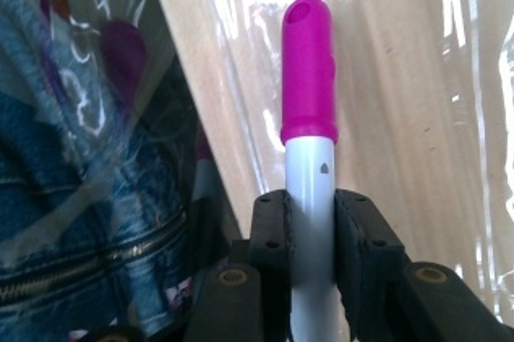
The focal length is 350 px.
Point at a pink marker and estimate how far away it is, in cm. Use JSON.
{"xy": [310, 133], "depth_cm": 10.6}
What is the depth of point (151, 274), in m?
0.230
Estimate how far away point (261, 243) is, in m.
0.077
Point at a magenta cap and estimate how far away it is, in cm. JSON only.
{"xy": [307, 44], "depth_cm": 11.6}
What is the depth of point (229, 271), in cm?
7.2
